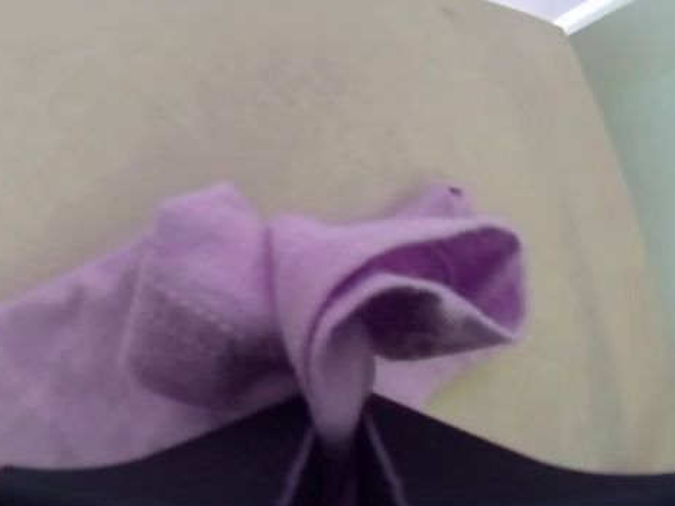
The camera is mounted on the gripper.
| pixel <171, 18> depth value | 12.4 inches. |
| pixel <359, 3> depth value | 16.8 inches. |
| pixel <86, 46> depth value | 10.9 inches. |
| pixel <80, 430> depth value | 8.1 inches. |
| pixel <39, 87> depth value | 10.1 inches. |
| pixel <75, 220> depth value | 10.0 inches. |
